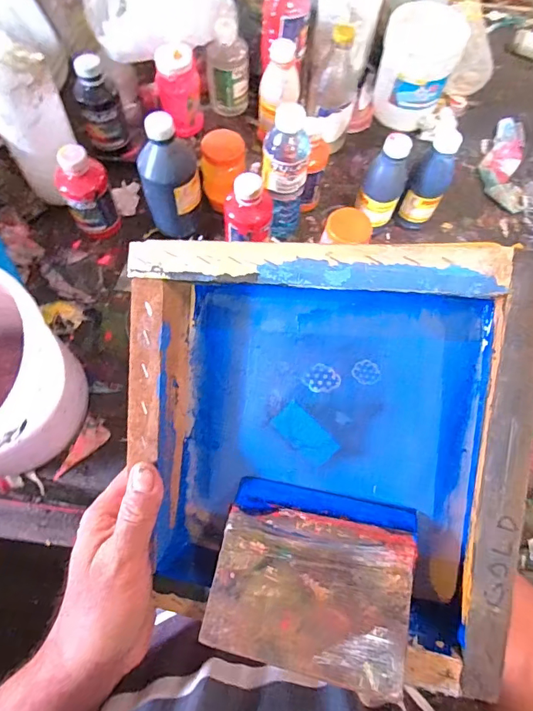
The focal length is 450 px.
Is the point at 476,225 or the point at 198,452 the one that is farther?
the point at 476,225

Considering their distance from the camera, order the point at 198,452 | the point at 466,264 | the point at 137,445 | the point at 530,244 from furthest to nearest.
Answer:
1. the point at 530,244
2. the point at 198,452
3. the point at 137,445
4. the point at 466,264

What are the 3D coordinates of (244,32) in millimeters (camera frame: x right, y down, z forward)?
(-33, -486, 684)

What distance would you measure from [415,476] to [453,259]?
14.2 cm

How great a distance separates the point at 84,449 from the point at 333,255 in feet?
1.343

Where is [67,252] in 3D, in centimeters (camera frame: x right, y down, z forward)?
(-27.1, -13.9, 61.7)

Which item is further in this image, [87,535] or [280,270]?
[87,535]

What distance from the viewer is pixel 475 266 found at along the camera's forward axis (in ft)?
0.786

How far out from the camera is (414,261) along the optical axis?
0.817 feet

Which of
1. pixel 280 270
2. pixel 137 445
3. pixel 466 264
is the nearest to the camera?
pixel 466 264

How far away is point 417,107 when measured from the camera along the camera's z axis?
0.712m

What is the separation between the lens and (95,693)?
292mm

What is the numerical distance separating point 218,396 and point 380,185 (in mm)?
393

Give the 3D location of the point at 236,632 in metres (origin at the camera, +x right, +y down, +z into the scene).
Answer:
(-0.018, 0.164, 0.270)

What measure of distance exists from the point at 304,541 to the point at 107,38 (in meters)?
0.689

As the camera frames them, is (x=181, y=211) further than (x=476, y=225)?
No

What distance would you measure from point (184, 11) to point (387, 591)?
0.739 metres

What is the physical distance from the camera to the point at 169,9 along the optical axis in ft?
2.034

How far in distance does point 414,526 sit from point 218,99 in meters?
0.682

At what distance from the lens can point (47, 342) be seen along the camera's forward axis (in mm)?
423

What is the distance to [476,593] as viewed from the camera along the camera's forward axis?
0.826ft

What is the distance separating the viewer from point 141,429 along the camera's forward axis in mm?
308

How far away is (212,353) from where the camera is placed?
33.2 centimetres
